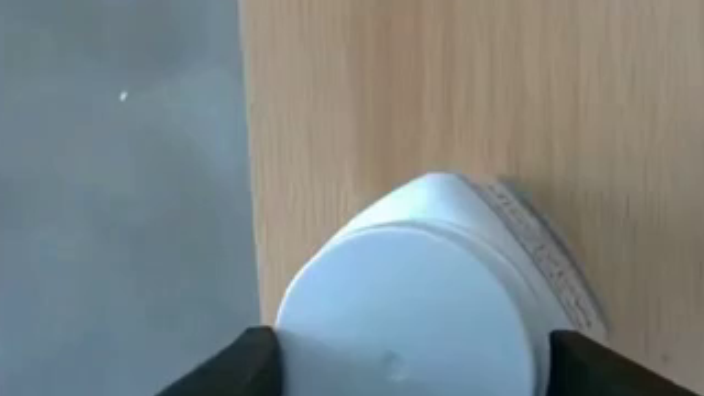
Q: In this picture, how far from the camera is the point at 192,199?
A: 136.3 cm
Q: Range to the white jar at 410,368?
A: 9.4 cm
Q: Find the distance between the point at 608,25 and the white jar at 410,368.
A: 10.3 cm
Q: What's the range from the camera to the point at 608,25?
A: 16.0 cm
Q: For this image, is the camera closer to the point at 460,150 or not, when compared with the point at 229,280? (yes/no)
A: yes
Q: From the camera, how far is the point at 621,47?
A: 15.9 cm
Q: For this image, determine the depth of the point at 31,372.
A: 153.2 cm
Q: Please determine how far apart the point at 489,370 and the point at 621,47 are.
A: 9.7 cm
